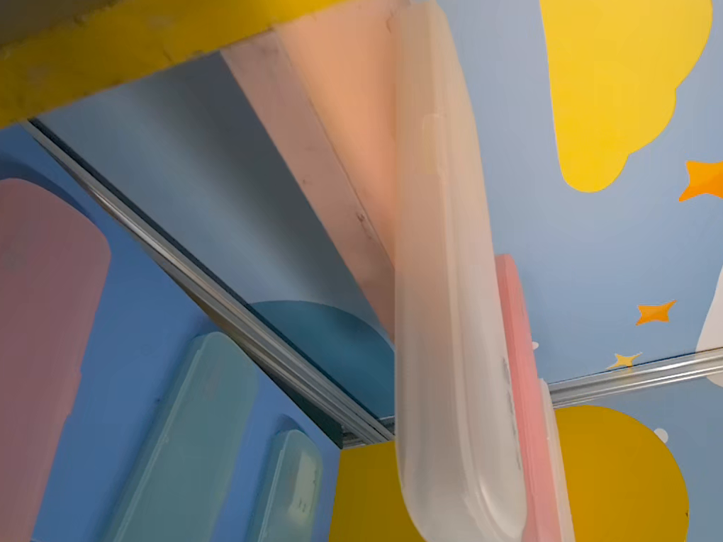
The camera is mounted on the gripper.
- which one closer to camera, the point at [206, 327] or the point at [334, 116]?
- Of the two, the point at [206, 327] and the point at [334, 116], the one nearest the camera is the point at [334, 116].
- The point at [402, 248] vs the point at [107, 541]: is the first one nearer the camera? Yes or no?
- yes
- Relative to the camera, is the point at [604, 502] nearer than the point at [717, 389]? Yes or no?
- yes
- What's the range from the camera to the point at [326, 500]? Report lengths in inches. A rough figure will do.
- The camera is separated from the point at [326, 500] by 22 inches.
